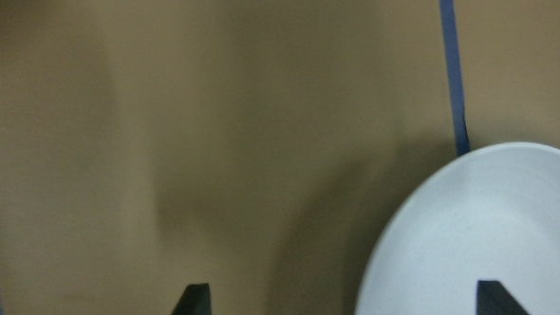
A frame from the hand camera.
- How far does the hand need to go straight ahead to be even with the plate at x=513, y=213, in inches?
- 4.4 inches more.
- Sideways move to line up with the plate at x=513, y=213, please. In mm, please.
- 115 millimeters to the right or so.
